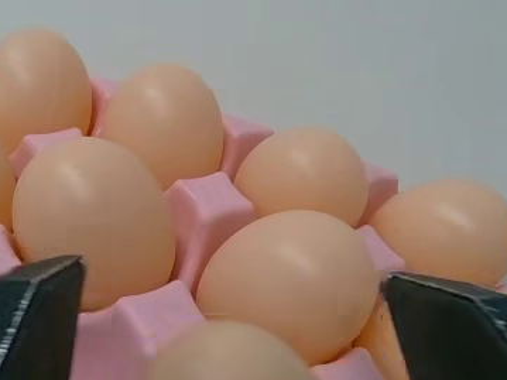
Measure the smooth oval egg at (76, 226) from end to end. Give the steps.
Physical size: about 3.7 cm
Edge pixels: (22, 246), (163, 195)
Size in the image = sqrt((163 - 22)^2 + (246 - 195)^2) = 150 px
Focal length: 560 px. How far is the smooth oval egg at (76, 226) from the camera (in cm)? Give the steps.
Distance from the camera = focal length * physical size / size in the image = 560 * 3.7 / 150 = 13.8 cm
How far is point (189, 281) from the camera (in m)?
0.145
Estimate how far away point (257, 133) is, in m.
0.179
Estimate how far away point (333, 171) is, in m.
0.163
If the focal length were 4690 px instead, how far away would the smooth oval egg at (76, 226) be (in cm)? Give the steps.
Distance from the camera = focal length * physical size / size in the image = 4690 * 3.7 / 150 = 115.7 cm
